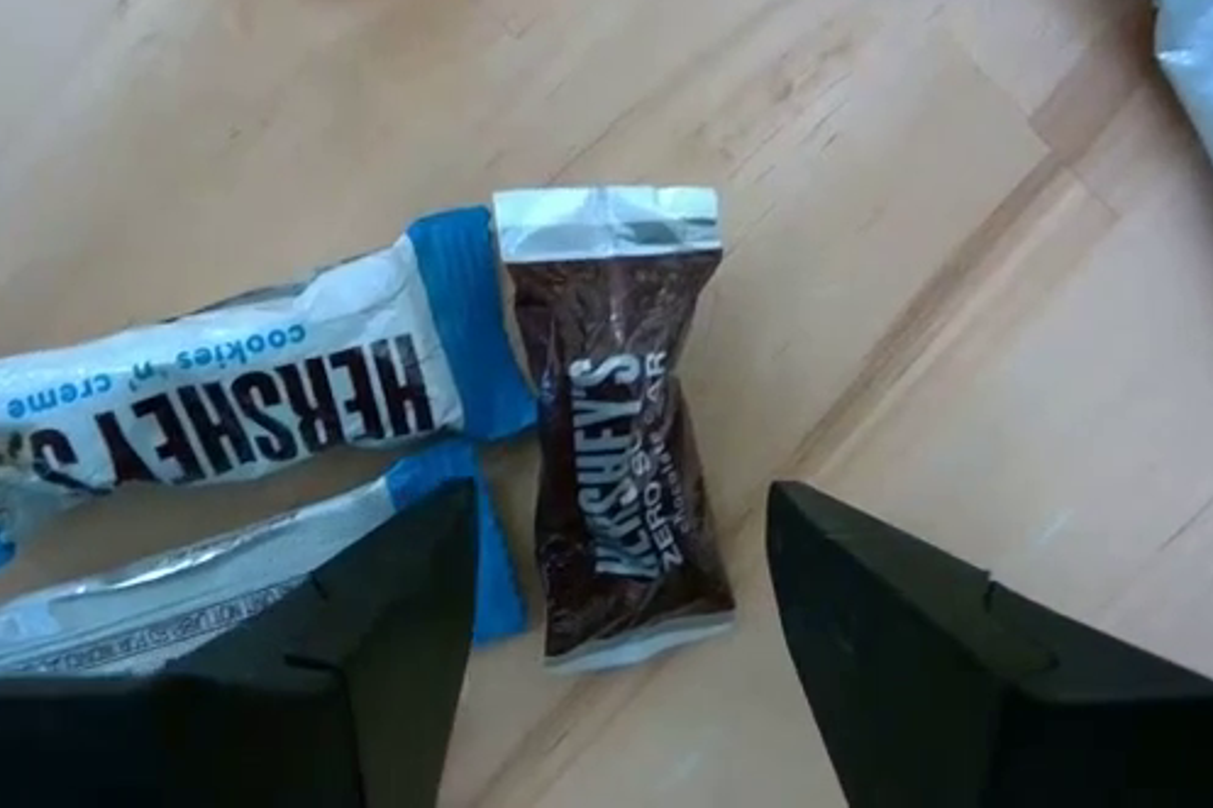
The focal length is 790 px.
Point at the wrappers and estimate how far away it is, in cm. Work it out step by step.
Location: (606, 418)
Edges: (605, 188), (651, 655)
Size in pixels = √((651 − 605)² + (655 − 188)²) = 469 px
Actual size ≈ 6.8 cm
Distance from the camera = focal length × actual size ÷ size in pixels = 790 × 6.8 ÷ 469 = 11.5 cm
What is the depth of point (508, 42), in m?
0.12
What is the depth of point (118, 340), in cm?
10.4
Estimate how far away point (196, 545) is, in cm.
11.1
